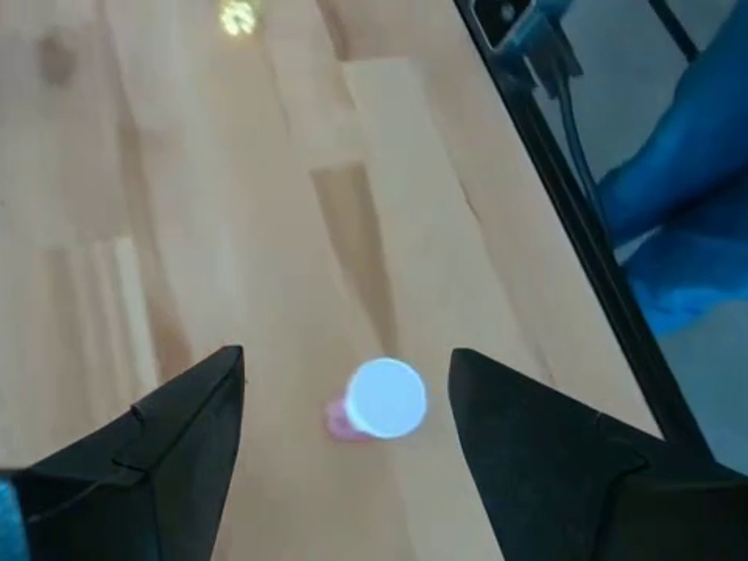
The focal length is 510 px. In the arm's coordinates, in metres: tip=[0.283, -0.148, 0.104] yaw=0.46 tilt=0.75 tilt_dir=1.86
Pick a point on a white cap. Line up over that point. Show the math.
White cap: pixel (385, 395)
Spot straight below the gripper: (291, 435)
Gap right in the image ≈ 0.025 m
Gap up in the image ≈ 0.007 m
Image right, in the arm's axes = (cos(yaw), sin(yaw)) = (cos(0.46), sin(0.46)) = (0.896, 0.444)
Image up, in the arm's axes = (-sin(yaw), cos(yaw)) = (-0.444, 0.896)
Move = gap right × image right + gap up × image up = 0.025 × (0.896, 0.444) + 0.007 × (-0.444, 0.896) = (0.019, 0.017) m
Target = tip + move = (0.283, -0.148) + (0.019, 0.017) = (0.302, -0.131) m
Distance to move = √(0.019² + 0.017²) = 0.025 m
Already lined up (within 0.02 m)? 0.025 ≥ 0.02, so no
